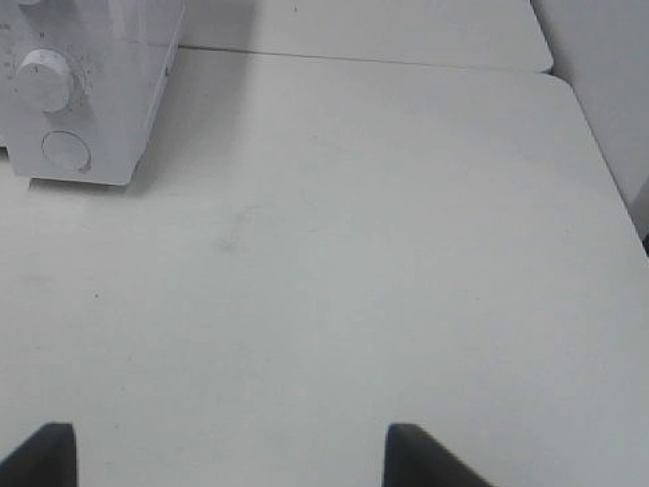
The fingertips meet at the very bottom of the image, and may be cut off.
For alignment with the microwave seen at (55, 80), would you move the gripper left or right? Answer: left
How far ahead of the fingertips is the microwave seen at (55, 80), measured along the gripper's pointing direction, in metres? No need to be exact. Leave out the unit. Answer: 0.36
